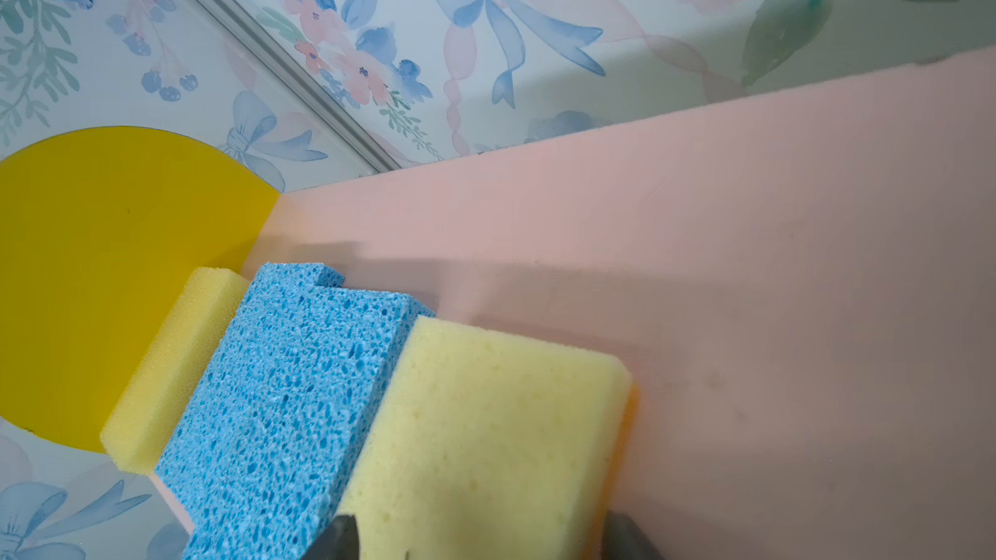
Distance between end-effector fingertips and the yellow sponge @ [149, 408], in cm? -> 22.8 centimetres
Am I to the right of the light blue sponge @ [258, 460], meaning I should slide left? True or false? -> true
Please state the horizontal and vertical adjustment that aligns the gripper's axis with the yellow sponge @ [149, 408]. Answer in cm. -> left 18.0 centimetres; down 6.9 centimetres
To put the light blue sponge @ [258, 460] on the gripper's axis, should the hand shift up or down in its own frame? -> down
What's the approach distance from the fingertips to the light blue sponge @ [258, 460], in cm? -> 6.3 centimetres
